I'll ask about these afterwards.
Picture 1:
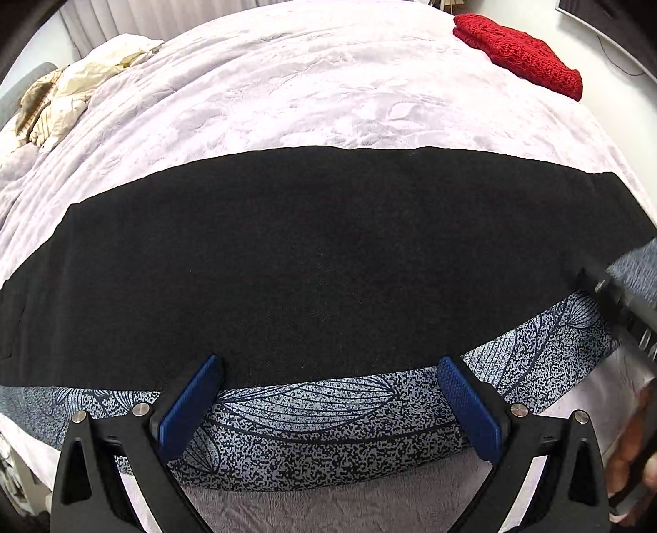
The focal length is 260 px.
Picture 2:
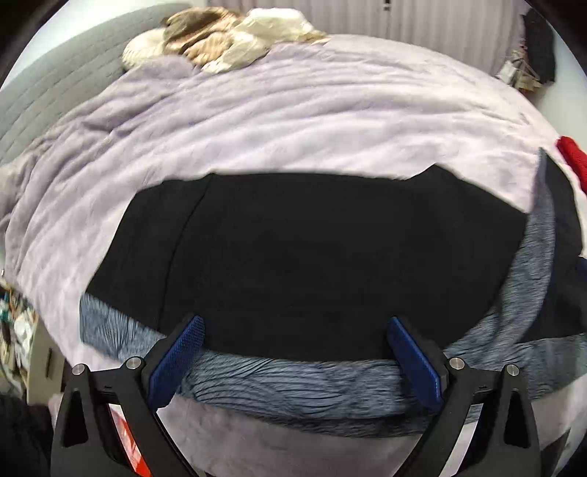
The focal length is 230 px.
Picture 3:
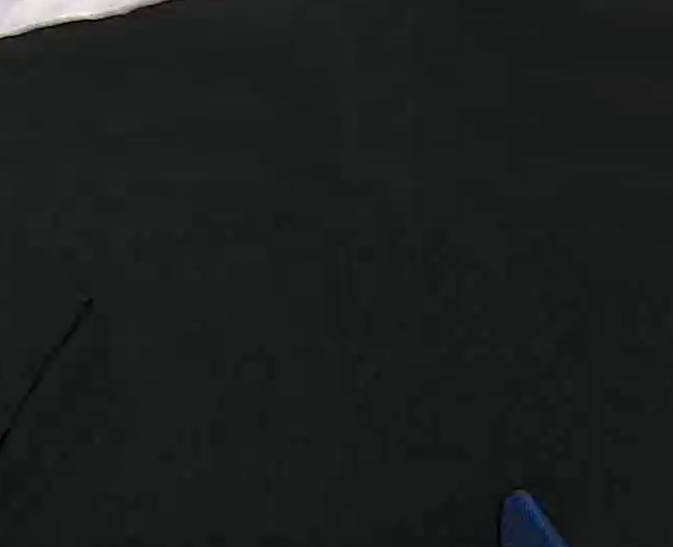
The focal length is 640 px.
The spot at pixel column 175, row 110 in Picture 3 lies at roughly 0.14m from the camera.
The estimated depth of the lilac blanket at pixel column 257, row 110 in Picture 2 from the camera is 0.26m.
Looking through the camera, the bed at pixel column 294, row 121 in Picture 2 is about 0.24m away.
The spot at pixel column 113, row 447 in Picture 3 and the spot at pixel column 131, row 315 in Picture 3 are 0.03m apart.
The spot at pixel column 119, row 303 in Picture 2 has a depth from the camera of 0.12m.
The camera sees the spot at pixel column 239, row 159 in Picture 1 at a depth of 0.13m.
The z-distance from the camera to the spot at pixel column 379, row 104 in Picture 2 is 0.26m.
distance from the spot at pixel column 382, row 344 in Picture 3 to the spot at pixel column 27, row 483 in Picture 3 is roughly 0.07m
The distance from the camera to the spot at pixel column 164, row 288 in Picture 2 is 0.12m.
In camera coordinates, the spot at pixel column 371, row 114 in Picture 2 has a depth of 0.25m.
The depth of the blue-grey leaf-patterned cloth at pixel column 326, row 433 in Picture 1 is 0.08m.
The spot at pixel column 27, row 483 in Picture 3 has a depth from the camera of 0.10m.
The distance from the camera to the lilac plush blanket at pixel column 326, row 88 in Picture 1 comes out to 0.19m.
